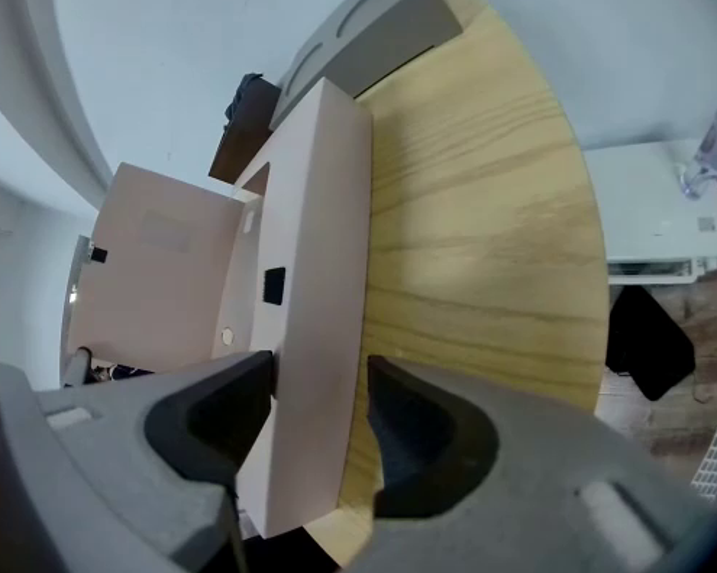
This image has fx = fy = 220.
Prompt: How far from the camera would you say pixel (228, 181) is?
Response: Looks like 38.8 centimeters.

Prompt: What depth does the camera see pixel (491, 106) at?
Response: Around 9.0 centimeters.

Prompt: Please estimate how far pixel (368, 52) lies from pixel (228, 181).
Response: Around 40.3 centimeters, point to point.

Prompt: Between pixel (416, 171) and pixel (303, 180), what's the distance?
Response: Estimated: 7.1 centimeters.

